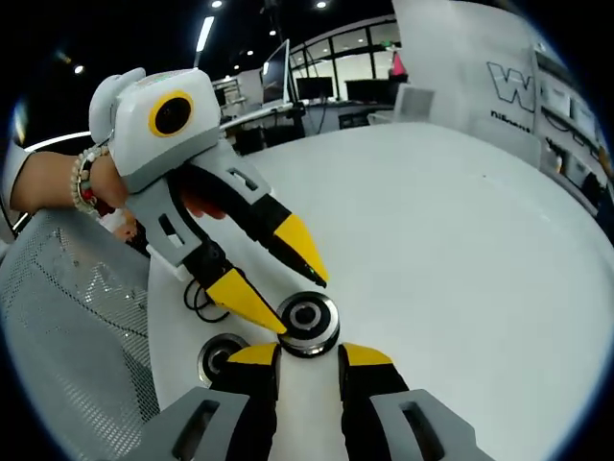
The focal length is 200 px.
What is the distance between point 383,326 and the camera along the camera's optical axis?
12.8 centimetres

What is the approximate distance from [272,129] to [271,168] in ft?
7.835

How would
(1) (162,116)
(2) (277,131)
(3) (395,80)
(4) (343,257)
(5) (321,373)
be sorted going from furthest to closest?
(2) (277,131) > (3) (395,80) > (4) (343,257) > (5) (321,373) > (1) (162,116)

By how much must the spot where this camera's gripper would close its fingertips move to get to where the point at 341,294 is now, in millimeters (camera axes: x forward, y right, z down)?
(29, 20, -22)

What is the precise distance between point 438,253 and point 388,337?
103mm

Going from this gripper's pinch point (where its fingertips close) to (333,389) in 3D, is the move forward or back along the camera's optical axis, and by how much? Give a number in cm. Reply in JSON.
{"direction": "back", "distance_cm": 2.5}

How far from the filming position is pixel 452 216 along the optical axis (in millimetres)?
207

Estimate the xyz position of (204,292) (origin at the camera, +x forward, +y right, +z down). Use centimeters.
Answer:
(16.9, -9.9, 4.6)

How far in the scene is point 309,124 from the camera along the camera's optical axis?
1.888 metres

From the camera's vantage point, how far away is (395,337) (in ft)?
0.394

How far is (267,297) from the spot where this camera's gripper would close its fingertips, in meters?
0.055

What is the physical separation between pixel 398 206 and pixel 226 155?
20.3cm

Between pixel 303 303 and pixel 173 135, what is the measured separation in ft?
0.432

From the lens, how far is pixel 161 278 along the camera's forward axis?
191 millimetres

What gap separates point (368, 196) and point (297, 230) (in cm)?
16.7

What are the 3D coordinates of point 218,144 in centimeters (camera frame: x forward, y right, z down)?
(12.7, -6.8, -7.4)

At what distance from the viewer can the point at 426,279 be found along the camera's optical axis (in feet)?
0.495

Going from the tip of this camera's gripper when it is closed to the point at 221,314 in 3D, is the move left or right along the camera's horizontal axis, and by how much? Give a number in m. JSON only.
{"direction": "left", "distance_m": 0.078}

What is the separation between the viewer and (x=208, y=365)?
101 mm

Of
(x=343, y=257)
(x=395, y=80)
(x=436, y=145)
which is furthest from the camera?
(x=395, y=80)

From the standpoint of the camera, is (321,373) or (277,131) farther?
(277,131)

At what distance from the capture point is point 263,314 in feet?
0.342

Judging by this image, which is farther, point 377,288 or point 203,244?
point 377,288

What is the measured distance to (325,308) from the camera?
0.409 ft

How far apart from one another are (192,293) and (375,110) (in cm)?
227.2

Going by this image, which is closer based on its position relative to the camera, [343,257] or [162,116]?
[162,116]

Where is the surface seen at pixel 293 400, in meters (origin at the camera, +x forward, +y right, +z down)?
(0.097, -0.010, 0.097)
